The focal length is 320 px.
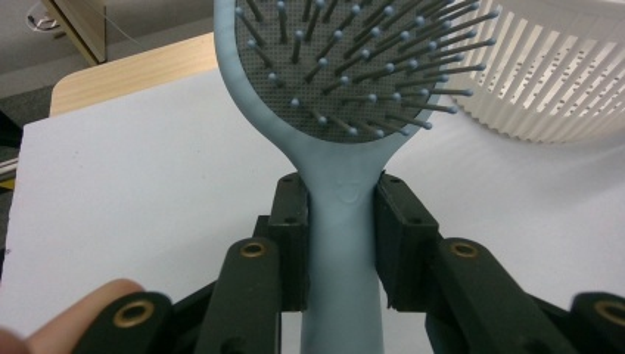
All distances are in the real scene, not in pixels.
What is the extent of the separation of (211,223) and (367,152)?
0.145 meters

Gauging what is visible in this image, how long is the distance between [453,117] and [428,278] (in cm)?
19.8

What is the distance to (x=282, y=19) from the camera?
0.247 feet

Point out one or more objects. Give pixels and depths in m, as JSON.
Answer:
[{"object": "handle", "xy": [342, 244], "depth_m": 0.089}]

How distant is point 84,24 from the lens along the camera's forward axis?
56.71 inches

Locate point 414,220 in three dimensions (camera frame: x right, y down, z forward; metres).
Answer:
(0.025, 0.010, 0.076)

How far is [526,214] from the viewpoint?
193 mm

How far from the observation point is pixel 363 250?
0.089m

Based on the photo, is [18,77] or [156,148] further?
[18,77]

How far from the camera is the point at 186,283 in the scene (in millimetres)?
182

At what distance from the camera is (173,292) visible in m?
0.180

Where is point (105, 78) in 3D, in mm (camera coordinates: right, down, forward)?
(-218, -103, 335)

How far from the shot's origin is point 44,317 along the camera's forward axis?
17.7 cm

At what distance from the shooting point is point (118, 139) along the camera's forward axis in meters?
0.253

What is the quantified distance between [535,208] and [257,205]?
175mm

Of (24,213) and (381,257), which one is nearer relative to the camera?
(381,257)

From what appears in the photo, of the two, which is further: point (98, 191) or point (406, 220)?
point (98, 191)

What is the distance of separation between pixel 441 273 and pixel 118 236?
0.204 meters
